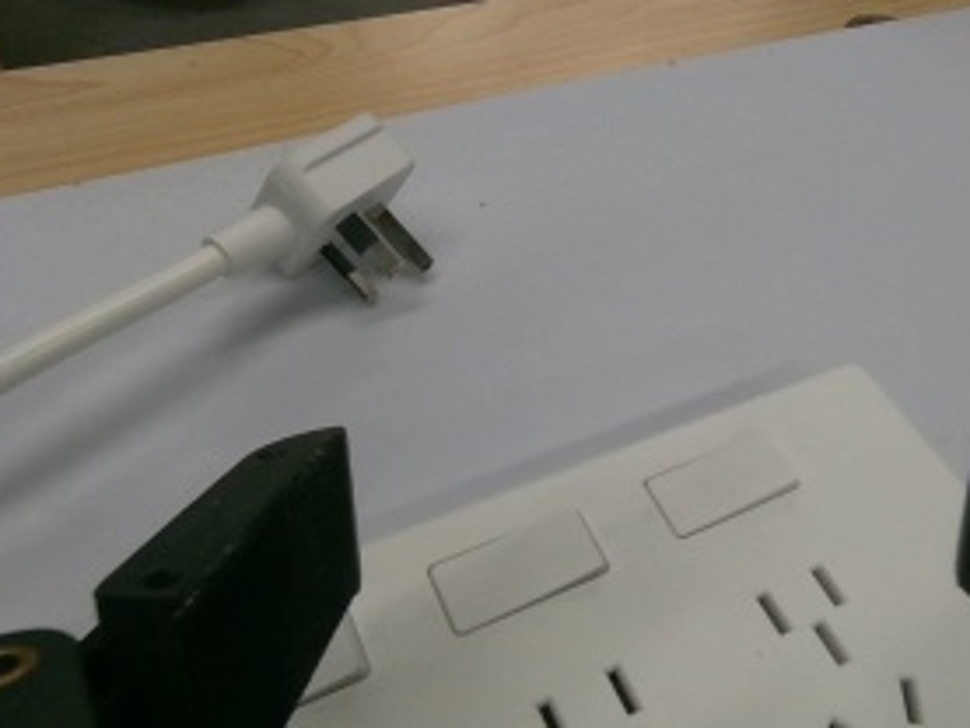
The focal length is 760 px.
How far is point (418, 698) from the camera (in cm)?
12.0
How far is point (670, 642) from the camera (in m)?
0.131
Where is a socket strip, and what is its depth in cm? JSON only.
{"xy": [765, 687], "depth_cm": 12.9}
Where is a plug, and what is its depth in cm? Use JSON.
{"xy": [323, 218], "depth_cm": 17.4}
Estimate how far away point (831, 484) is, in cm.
15.4
